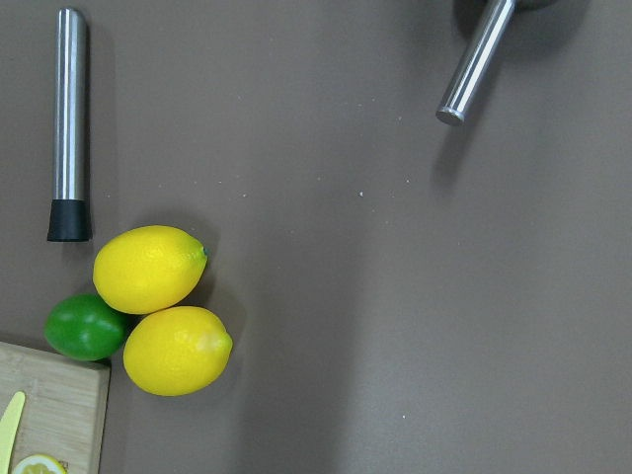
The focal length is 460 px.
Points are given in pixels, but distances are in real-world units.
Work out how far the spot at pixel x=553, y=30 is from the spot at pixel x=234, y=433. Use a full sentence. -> As the crow flies, the spot at pixel x=553, y=30 to the spot at pixel x=234, y=433 is 40.1 cm.
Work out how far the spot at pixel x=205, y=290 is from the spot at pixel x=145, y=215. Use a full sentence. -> As the crow flies, the spot at pixel x=205, y=290 to the spot at pixel x=145, y=215 is 8.6 cm.
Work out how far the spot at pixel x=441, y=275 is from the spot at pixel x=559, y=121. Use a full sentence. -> As the crow flies, the spot at pixel x=441, y=275 to the spot at pixel x=559, y=121 is 14.1 cm.
